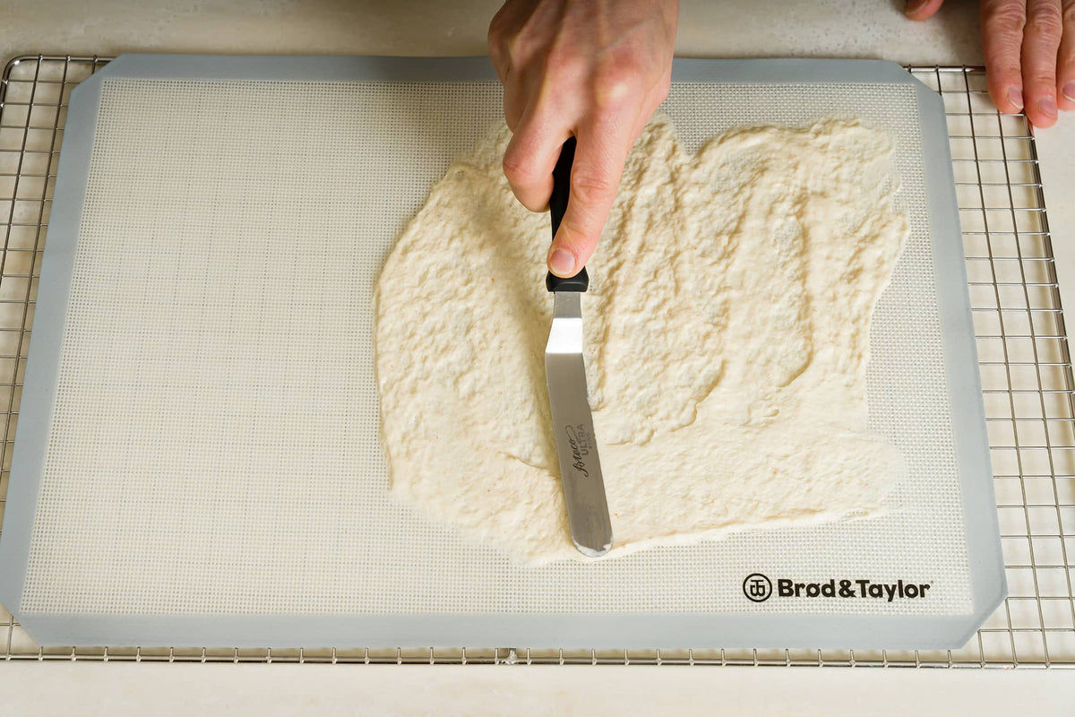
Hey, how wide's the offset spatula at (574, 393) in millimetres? 16mm
